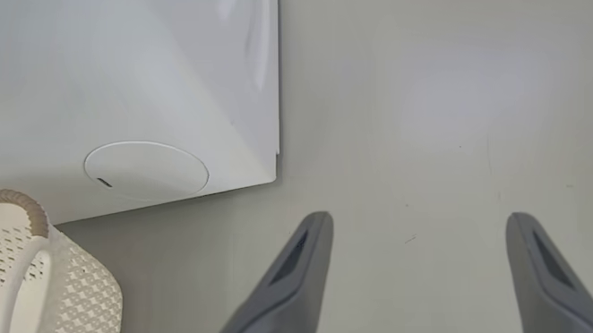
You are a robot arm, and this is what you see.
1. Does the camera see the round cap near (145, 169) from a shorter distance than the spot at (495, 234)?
No
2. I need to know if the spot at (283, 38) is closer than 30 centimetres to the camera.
No
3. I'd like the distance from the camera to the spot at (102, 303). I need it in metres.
I'd estimate 0.447 metres.
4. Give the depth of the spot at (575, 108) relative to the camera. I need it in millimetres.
Close to 429 millimetres.
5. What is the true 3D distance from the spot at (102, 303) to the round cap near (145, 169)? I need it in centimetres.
I get 12.6 centimetres.
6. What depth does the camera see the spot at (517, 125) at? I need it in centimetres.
It's 44.3 centimetres away.
